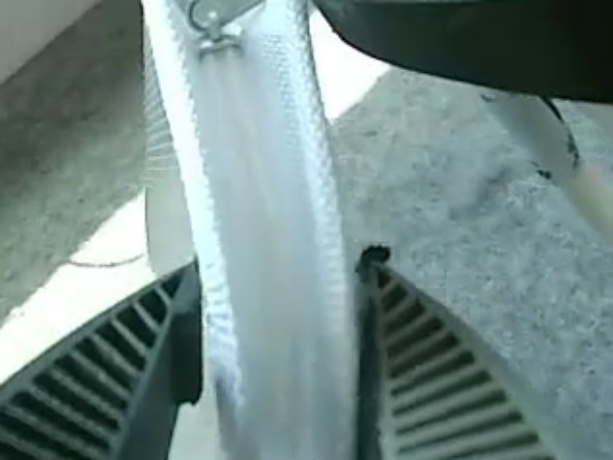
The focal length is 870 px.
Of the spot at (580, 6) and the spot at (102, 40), the spot at (102, 40) is lower.
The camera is 26.6 cm above the floor.
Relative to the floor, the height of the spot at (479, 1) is 20.5 cm.
